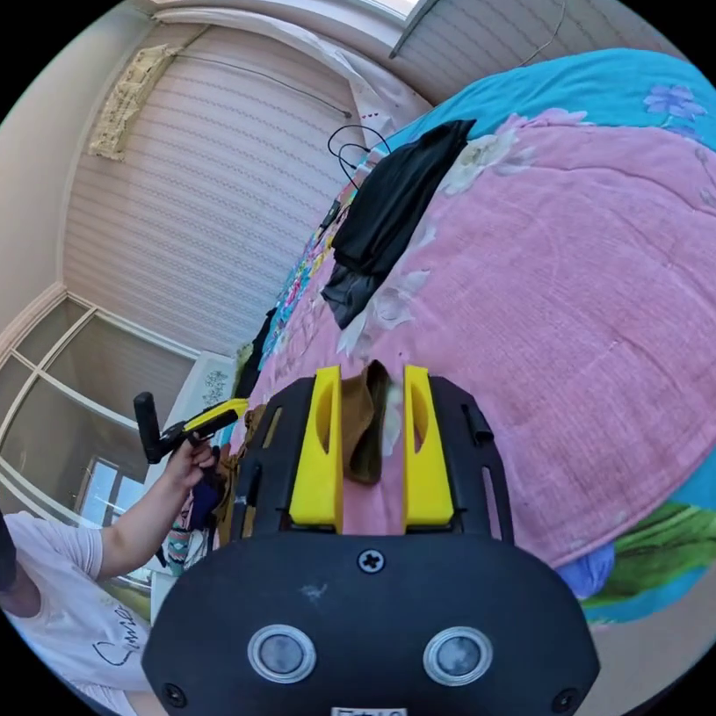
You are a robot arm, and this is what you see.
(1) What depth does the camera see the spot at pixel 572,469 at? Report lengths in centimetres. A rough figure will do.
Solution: 8
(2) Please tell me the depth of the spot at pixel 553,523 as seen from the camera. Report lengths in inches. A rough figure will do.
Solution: 3
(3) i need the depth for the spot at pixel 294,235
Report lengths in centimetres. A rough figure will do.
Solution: 210
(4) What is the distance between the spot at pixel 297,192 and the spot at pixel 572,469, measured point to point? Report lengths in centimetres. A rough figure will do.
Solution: 242
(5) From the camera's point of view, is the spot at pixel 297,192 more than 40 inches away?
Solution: Yes
